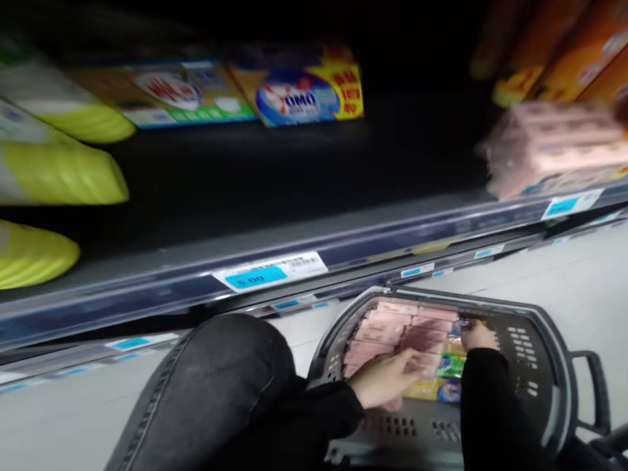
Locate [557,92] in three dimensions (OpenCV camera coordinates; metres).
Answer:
(0.255, -0.215, 0.177)

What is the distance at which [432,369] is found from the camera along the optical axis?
1.571 ft

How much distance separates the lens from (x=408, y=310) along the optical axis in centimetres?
56.1

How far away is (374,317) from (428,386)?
27.6cm

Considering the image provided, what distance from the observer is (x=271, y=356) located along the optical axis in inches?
13.82

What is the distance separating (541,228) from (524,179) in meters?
0.471

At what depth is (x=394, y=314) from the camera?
0.564 meters

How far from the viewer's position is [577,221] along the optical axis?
33.1 centimetres

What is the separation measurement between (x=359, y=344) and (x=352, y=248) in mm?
489

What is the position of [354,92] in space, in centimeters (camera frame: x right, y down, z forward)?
(4.0, -19.8, 24.7)

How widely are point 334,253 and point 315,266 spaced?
2.6cm

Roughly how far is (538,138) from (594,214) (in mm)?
427

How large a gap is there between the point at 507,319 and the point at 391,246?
53.2cm

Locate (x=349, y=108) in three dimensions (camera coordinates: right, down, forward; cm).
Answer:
(3.9, -18.8, 26.5)

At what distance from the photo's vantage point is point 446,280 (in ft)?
2.696

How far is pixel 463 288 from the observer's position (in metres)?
0.826

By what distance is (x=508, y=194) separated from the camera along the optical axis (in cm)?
17.1

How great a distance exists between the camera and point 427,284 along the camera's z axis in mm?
836
